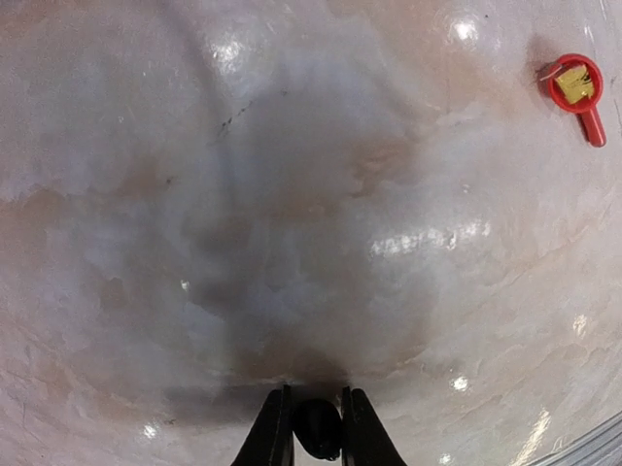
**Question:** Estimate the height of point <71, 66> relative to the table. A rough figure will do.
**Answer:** It's 0 mm up.

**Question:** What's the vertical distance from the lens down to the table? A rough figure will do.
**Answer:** The camera is at 73 mm.

